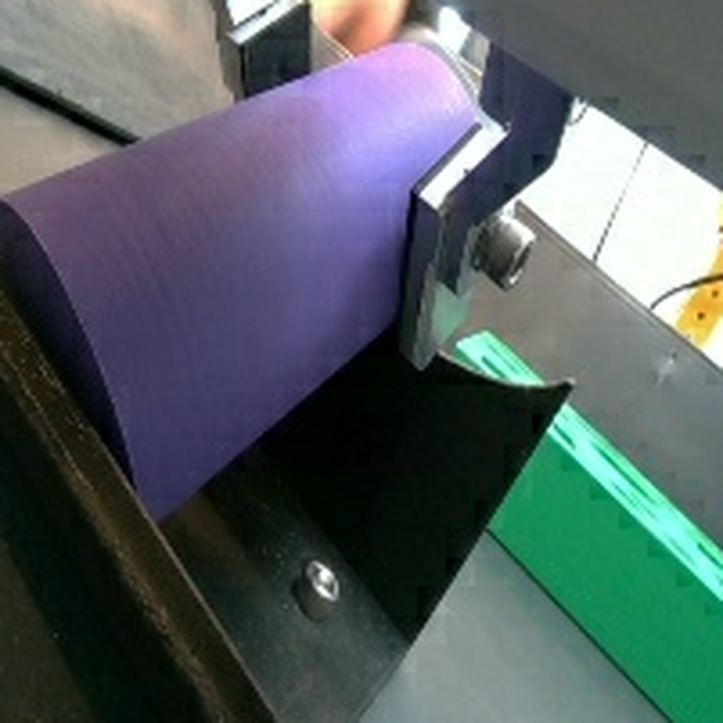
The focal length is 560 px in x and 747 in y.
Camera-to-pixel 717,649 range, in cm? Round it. 27
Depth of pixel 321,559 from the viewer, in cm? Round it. 15
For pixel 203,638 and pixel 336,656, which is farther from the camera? pixel 336,656
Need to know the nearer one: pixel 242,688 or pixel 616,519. pixel 242,688
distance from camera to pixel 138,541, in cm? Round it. 7
